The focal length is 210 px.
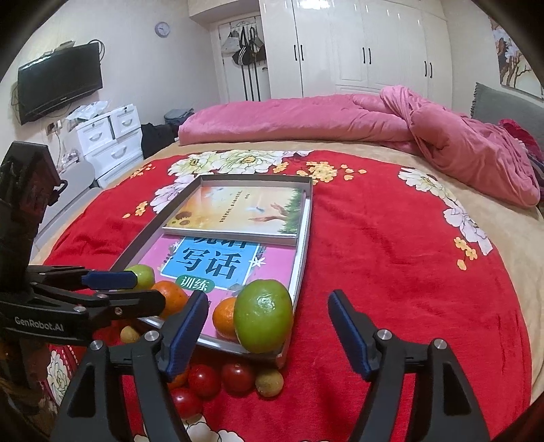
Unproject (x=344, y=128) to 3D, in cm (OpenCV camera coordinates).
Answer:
(24.8, -36.0, 58.9)

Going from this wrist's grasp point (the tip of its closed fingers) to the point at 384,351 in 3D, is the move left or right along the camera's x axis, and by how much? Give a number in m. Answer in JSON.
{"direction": "right", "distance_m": 0.041}

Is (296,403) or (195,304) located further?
(296,403)

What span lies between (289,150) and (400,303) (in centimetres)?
51.0

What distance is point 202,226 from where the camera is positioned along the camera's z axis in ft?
0.94

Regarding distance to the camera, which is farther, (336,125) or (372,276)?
(336,125)

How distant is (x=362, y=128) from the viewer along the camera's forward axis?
57.5cm

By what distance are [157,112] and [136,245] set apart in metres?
2.27

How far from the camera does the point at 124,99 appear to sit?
127.7 cm

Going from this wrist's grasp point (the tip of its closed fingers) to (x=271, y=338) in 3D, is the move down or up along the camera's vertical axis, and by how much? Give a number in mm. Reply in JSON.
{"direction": "down", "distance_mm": 28}

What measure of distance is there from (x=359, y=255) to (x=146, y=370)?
234 mm

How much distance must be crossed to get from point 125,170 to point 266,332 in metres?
1.58

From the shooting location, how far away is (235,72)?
2472 millimetres

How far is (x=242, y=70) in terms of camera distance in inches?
95.75

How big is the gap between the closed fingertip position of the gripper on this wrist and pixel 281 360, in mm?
55

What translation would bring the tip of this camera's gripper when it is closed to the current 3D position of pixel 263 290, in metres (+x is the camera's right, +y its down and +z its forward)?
(-0.006, 0.000, 0.012)

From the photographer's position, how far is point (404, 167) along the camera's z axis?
0.40 m

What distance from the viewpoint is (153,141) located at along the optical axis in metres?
1.33

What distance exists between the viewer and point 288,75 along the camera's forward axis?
1938 millimetres

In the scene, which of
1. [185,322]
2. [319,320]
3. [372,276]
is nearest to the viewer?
[185,322]

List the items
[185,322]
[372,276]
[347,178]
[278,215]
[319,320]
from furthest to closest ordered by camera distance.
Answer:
[347,178] → [278,215] → [372,276] → [319,320] → [185,322]

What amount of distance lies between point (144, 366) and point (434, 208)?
1.309 ft

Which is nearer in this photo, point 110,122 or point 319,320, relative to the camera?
point 319,320

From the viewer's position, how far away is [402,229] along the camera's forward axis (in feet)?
0.82

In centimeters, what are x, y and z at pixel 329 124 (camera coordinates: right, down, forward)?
(19.7, -37.6, 59.7)

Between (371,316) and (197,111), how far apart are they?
3.04 meters

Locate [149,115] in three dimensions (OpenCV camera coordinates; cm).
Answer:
(-126.0, -128.3, 164.6)
